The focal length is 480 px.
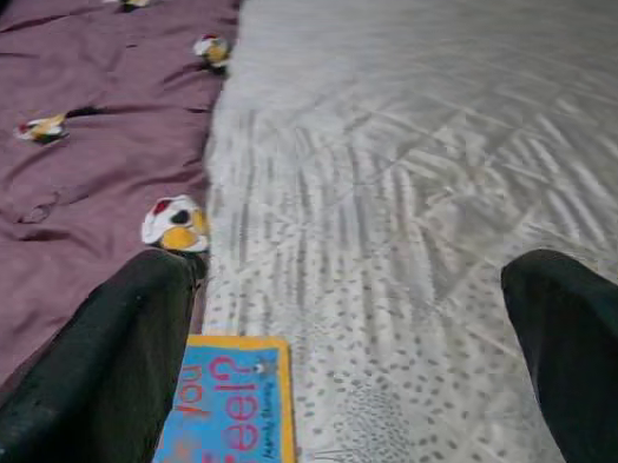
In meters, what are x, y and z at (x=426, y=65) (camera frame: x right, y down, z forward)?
(0.208, -0.295, 0.855)

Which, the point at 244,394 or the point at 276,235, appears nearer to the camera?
the point at 244,394

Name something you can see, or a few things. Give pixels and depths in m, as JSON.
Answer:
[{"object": "book", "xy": [222, 447], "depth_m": 0.372}]

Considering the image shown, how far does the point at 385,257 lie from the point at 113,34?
2.258ft

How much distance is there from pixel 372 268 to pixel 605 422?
1.472 ft

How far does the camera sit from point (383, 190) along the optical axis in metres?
0.611

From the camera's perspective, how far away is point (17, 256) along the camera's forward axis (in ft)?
1.678

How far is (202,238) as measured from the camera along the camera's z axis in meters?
0.542

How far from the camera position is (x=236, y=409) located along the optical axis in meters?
0.395

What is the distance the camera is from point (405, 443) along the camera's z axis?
385mm

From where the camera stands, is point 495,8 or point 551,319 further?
point 495,8

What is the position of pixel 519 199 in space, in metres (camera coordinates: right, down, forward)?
(0.262, -0.040, 0.597)

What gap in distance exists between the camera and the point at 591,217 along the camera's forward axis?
57.2 centimetres

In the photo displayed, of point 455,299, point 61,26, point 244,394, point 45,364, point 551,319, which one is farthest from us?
point 61,26

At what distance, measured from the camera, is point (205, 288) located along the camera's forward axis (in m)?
0.504

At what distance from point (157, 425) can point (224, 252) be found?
46.2 centimetres

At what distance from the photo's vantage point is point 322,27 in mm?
975

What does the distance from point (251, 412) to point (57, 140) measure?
1.584 feet
